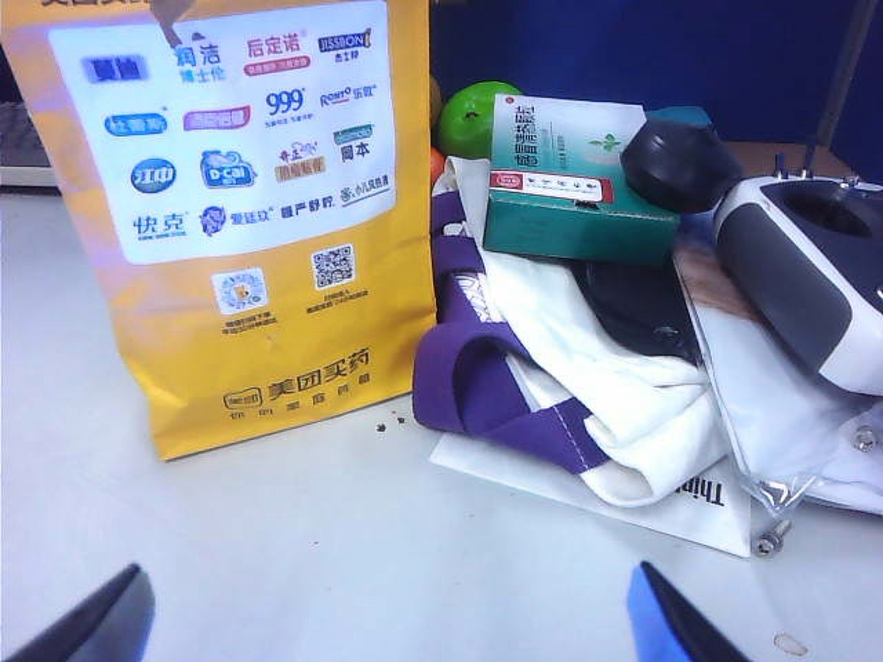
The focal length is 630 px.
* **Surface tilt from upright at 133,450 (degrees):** 90
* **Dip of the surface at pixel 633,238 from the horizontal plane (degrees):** 80
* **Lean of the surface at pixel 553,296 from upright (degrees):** 72
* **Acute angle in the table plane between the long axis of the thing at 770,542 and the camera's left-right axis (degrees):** 33
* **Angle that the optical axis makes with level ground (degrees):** 34
